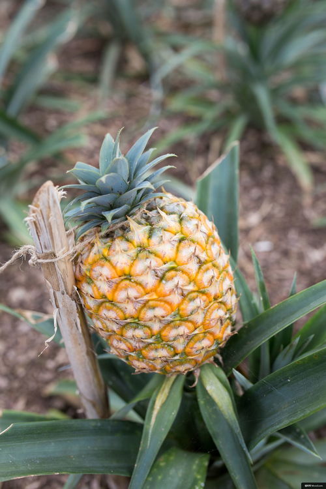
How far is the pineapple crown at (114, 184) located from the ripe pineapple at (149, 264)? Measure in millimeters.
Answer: Around 83 mm, point to point.
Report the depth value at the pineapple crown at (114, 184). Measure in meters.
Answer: 0.675 m.
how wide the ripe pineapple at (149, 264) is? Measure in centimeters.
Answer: Around 13.7 cm across.
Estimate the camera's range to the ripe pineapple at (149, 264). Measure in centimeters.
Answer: 65.3 cm.
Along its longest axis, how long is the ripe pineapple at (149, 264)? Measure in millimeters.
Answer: About 224 mm, I think.
